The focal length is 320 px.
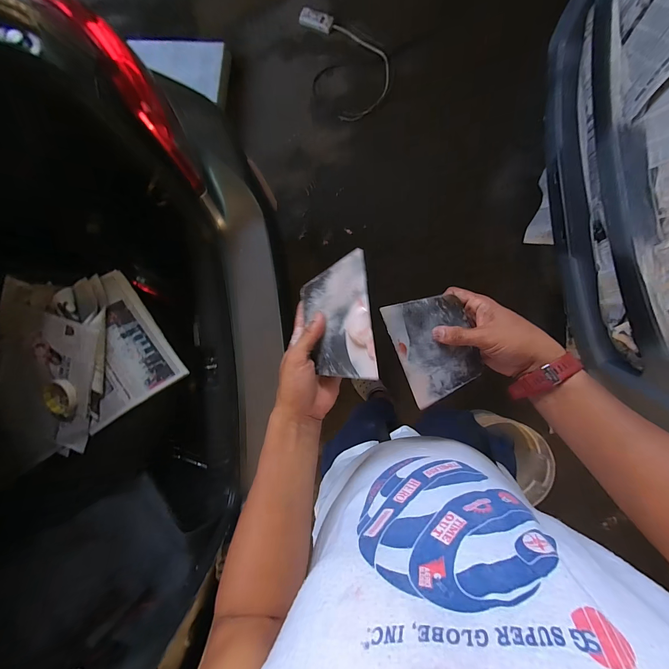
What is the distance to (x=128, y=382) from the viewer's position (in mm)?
797

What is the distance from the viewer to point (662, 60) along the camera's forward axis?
0.562 m

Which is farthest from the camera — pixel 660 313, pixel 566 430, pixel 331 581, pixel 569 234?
pixel 569 234

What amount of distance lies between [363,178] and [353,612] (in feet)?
4.800

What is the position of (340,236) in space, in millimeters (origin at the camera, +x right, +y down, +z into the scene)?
(34, -456, 1462)

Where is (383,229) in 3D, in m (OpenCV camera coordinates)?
(0.223, -0.473, 1.405)

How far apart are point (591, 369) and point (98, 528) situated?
1.363 meters

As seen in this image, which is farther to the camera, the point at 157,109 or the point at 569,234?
the point at 569,234

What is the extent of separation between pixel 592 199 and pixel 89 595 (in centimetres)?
154.9

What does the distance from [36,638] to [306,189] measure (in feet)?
5.209

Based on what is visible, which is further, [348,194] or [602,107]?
[348,194]

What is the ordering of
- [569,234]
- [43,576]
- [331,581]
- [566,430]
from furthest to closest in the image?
[569,234] > [43,576] > [566,430] > [331,581]

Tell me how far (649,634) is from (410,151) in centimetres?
142.7

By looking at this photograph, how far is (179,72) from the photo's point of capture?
1.522 metres

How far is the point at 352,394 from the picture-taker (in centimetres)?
140.7

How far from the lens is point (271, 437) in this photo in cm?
38.4

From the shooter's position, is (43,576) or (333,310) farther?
(43,576)

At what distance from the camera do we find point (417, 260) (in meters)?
1.369

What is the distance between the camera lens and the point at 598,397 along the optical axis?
0.323m

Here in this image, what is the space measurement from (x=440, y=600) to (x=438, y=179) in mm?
1359

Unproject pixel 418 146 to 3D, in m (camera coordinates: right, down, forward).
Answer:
(0.341, -0.755, 1.246)

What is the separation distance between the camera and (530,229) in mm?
1093

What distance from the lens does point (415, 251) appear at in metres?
1.367
